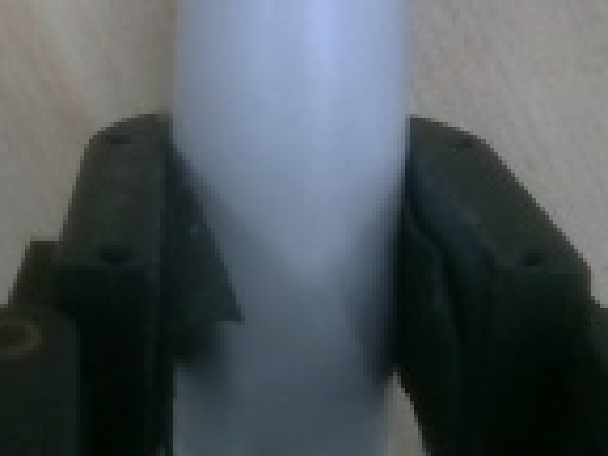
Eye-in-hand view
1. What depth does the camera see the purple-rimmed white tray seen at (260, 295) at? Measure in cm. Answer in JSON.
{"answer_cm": null}
2. How far does the spot at pixel (90, 149) sit from the spot at pixel (327, 399)? Measure in cm. Answer in JSON.
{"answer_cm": 3.3}
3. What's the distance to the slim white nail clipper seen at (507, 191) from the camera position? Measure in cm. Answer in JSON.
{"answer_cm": null}
4. Range to the clamped white handle seen at (293, 44)? Measure in cm. Answer in JSON.
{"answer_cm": 8.5}
5. Is the distance from the camera to the spot at pixel (361, 403) smaller than the distance from the camera to the spot at pixel (504, 31)? Answer in JSON.
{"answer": true}
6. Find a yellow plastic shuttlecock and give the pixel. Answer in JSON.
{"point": null}
